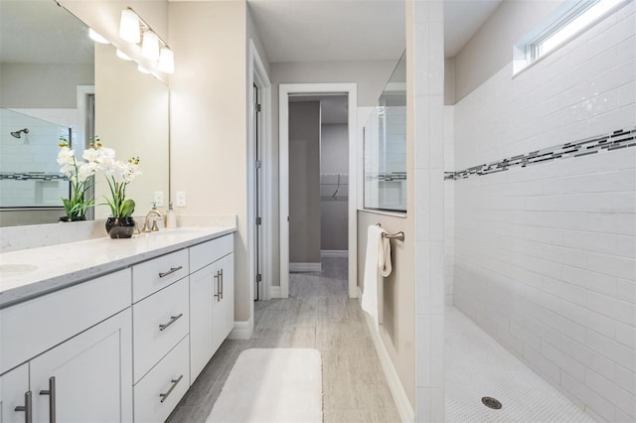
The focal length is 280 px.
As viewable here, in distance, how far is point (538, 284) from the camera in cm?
175

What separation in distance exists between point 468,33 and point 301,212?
3.01m

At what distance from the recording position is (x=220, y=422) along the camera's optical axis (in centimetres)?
130

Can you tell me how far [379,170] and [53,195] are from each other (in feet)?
6.57

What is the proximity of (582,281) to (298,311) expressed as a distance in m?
2.10

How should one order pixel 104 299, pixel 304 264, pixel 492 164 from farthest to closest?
pixel 304 264 → pixel 492 164 → pixel 104 299

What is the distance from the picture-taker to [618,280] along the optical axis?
4.14 ft

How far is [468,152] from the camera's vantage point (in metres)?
2.62

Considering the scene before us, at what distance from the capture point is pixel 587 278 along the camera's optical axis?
141 cm

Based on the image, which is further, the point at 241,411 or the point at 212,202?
the point at 212,202

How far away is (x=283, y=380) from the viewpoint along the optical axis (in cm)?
159

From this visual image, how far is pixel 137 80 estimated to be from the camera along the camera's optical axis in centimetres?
186

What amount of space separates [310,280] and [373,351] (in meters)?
2.04

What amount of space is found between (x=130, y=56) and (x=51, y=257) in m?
1.49

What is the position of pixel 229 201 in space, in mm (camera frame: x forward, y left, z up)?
(2150, 690, 81)

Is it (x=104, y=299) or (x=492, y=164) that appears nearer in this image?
(x=104, y=299)

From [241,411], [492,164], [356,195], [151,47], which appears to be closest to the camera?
[241,411]

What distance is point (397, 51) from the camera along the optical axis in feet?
9.58

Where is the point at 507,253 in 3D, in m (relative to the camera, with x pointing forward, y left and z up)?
(2.07, -1.41, -0.31)

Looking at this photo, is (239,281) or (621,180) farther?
(239,281)

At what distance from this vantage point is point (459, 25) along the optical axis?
245 centimetres

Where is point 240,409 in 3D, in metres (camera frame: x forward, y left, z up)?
(1.38, 0.38, -0.99)

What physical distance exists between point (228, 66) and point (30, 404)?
2.18 m
